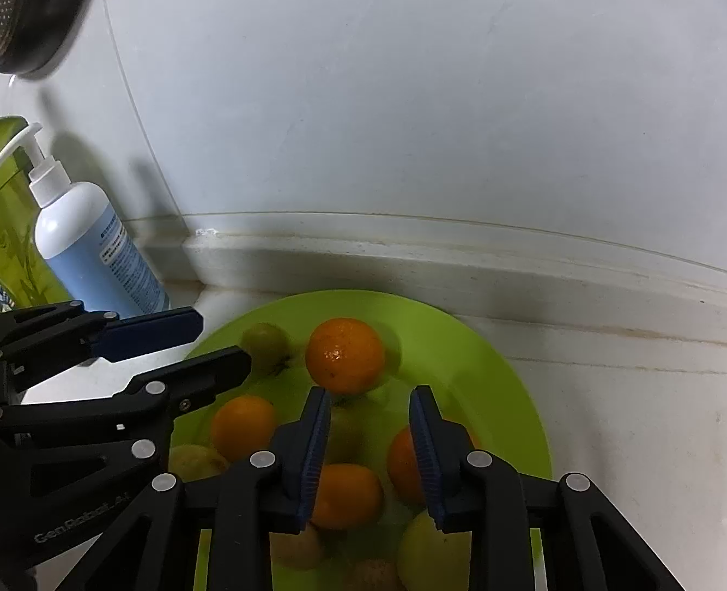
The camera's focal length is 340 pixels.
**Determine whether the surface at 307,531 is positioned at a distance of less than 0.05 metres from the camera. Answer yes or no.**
no

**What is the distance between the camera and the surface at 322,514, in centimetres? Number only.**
11.7

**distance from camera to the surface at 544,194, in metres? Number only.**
0.153

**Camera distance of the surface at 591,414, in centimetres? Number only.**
15.5

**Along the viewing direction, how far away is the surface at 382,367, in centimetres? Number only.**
16.3

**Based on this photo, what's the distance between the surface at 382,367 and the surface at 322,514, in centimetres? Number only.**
7.7

